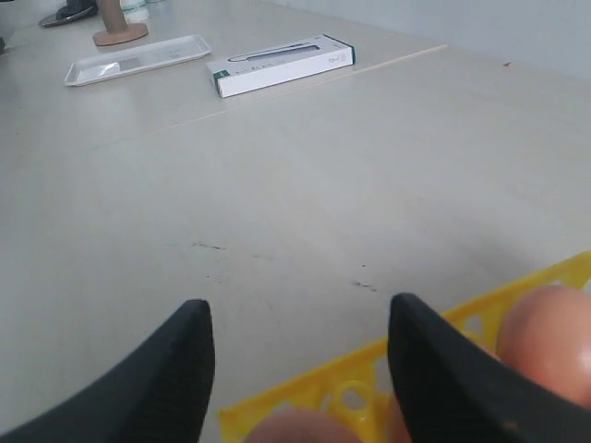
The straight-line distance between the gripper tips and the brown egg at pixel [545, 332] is 8.2 cm.
